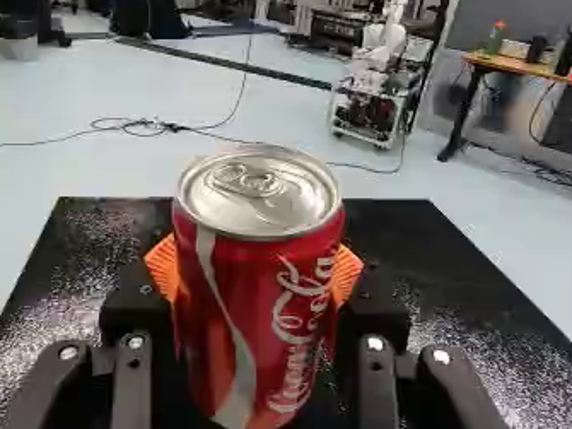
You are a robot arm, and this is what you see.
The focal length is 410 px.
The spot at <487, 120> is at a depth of 325 cm.
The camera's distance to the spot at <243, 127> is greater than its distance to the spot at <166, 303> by 272 cm.
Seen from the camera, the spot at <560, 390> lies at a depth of 34 cm.
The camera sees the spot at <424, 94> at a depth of 339 cm.
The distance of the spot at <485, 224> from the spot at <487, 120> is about 136 cm.
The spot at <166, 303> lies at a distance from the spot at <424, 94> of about 360 cm.
